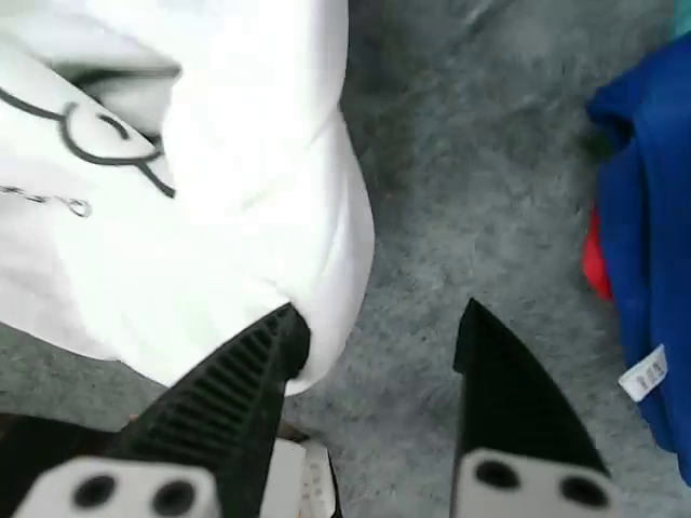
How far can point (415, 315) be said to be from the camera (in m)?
0.23

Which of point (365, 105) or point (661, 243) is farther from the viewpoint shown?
point (365, 105)

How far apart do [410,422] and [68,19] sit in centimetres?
23.9

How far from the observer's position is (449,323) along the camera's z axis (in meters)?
0.23

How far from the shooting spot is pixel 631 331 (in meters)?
0.17

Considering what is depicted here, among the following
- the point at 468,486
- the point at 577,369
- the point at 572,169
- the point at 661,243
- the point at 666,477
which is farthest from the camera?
the point at 666,477

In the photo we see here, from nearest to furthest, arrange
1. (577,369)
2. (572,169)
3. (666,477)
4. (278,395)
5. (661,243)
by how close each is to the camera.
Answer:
(278,395)
(661,243)
(572,169)
(577,369)
(666,477)

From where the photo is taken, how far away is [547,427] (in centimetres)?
8.7

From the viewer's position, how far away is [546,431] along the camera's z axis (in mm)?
86

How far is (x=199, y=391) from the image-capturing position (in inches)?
3.82

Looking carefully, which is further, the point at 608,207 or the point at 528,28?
the point at 528,28

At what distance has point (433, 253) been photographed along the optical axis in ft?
0.70

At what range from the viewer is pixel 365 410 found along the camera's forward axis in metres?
0.27

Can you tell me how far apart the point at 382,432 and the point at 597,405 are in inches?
4.48

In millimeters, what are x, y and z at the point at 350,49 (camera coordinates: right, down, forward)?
(4, -70, 170)

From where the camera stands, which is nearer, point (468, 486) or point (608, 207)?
point (468, 486)

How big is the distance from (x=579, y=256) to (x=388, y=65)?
0.12 m

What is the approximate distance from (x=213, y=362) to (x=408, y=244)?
0.12 meters

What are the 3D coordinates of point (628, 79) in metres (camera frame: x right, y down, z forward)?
(0.076, -0.045, 0.128)

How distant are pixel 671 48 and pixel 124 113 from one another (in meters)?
0.17

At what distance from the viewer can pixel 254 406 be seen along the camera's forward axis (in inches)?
3.75

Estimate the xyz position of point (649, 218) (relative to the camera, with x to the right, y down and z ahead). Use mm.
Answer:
(84, -9, 133)

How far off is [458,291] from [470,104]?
0.279ft
